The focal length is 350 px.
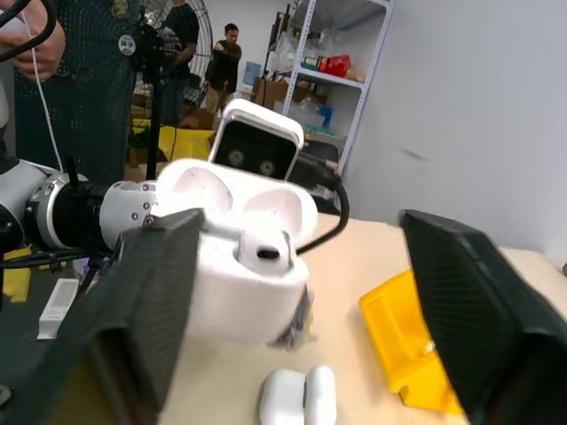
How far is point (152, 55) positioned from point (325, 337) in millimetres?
968

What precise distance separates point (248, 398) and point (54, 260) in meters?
0.191

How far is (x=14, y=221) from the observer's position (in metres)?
0.263

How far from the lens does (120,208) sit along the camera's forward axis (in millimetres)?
261

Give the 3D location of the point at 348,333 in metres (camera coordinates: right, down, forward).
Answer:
(0.068, 0.126, 0.364)

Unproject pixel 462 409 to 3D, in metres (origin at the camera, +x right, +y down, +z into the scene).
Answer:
(0.037, 0.040, 0.071)

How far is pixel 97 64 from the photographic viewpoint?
1.045 meters

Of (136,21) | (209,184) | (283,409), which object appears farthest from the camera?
(136,21)

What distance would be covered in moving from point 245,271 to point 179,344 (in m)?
0.052

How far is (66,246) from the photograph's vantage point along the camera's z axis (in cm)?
28.0

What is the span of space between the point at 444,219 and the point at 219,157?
137 millimetres

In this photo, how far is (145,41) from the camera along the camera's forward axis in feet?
3.187

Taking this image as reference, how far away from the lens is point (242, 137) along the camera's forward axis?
0.189 metres

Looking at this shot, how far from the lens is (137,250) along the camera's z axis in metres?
0.069

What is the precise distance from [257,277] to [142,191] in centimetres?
17.7

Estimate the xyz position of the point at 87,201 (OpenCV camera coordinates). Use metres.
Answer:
(-0.154, -0.008, 0.270)

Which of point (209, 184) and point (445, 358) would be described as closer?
point (445, 358)

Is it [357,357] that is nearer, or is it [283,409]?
[283,409]

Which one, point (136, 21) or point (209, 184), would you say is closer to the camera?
point (209, 184)

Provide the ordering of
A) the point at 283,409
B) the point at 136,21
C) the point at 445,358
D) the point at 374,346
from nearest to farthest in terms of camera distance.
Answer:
the point at 445,358
the point at 283,409
the point at 374,346
the point at 136,21

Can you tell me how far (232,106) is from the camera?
0.610 feet

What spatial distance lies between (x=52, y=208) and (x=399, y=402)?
32.4cm

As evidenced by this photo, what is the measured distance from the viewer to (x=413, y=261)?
3.66 inches
